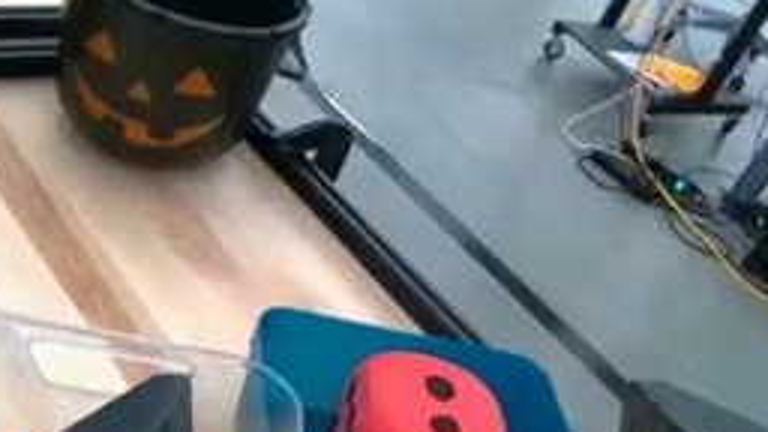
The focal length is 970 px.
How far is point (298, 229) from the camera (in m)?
0.743
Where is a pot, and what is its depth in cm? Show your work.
Location: (145, 49)
Edge pixels: (64, 18), (277, 71)
Apparent size = √((277 - 64)² + (71 - 18)²) = 219 px
Real size ≈ 15.2 cm
Distance = focal length · real size / apparent size = 970 · 15.2 / 219 = 67.3 cm
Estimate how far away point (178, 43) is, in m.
0.647
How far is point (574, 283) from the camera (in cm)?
266.9
